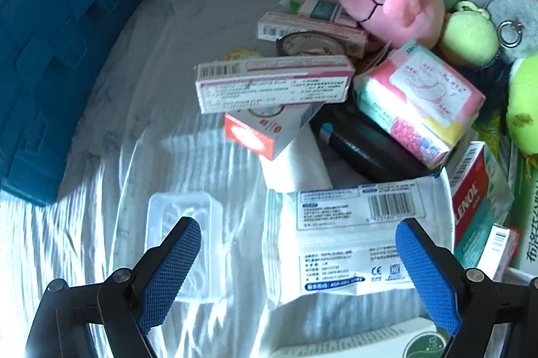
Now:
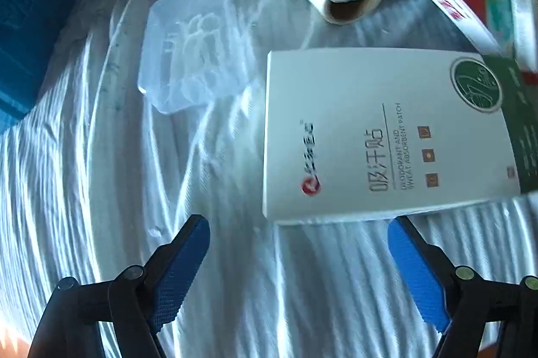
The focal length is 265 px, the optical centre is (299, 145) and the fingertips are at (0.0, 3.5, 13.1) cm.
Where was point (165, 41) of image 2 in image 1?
[163, 225]
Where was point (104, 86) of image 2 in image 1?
[117, 250]
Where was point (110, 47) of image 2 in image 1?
[119, 207]
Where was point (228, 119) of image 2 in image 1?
[208, 322]
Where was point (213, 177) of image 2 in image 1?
out of view
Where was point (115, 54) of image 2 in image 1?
[123, 219]
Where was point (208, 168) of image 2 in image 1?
[195, 355]
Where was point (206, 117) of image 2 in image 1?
[194, 313]
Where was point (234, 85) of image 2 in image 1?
[215, 294]
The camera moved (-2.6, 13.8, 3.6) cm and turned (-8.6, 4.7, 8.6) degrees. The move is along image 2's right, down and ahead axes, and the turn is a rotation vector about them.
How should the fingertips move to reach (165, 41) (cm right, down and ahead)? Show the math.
Match in image 1: (163, 225)
Lens distortion: too large to triangulate
Depth by eye ~ 17.5 cm
Right of the camera ~ -10.4 cm
Down from the camera ~ -8.0 cm
From the fingertips = (right, down, depth) - fingertips = (-10.4, -8.0, 17.5) - (0.0, 3.5, 13.1) = (-10.4, -11.5, 4.4) cm
Would closing now pinch that exact spot? no
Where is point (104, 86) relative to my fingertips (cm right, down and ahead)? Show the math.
Match in image 1: (117, 250)
Lens distortion: too large to triangulate
Depth by eye ~ 16.0 cm
Right of the camera ~ -14.9 cm
Down from the camera ~ -4.5 cm
From the fingertips = (right, down, depth) - fingertips = (-14.9, -4.5, 16.0) - (0.0, 3.5, 13.1) = (-14.9, -8.0, 2.9) cm
Would closing now pinch that exact spot? no
